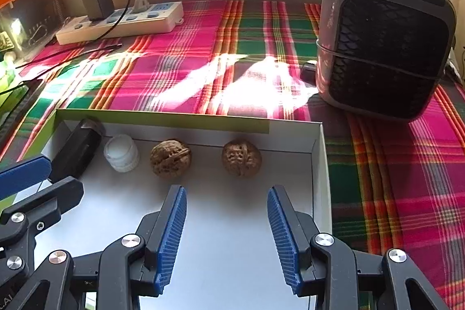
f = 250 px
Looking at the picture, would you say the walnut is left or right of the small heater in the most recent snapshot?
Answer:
Left
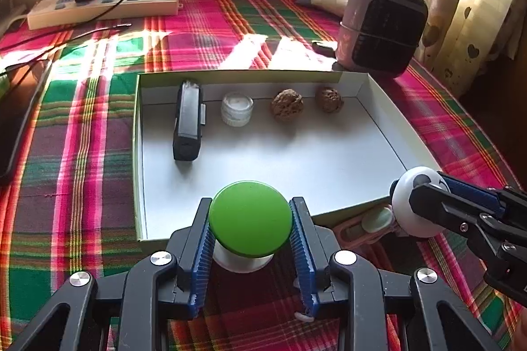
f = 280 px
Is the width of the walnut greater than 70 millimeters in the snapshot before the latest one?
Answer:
No
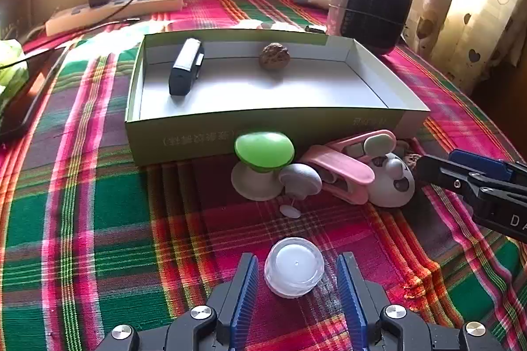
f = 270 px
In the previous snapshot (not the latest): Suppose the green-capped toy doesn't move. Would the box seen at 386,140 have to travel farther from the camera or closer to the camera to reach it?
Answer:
Closer
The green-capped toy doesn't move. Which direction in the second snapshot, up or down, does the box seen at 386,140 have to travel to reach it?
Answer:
Down
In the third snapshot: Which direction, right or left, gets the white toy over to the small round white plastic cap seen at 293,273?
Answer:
Left
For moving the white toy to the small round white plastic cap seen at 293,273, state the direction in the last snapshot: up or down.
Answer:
Down
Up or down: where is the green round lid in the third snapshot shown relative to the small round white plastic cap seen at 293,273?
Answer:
Up
